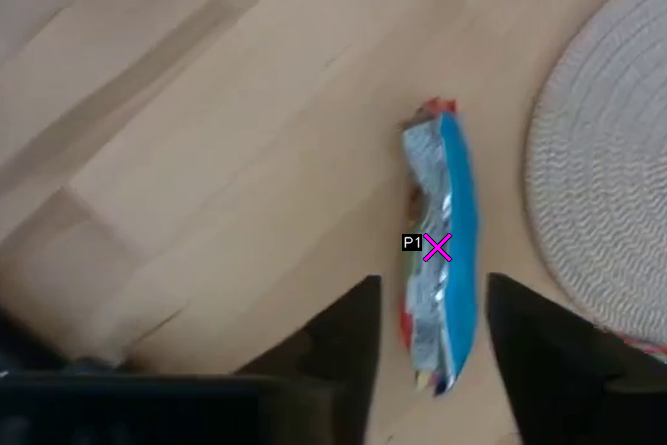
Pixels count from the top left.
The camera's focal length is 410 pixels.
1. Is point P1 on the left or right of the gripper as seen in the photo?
Right
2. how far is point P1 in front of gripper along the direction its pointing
7.5 cm
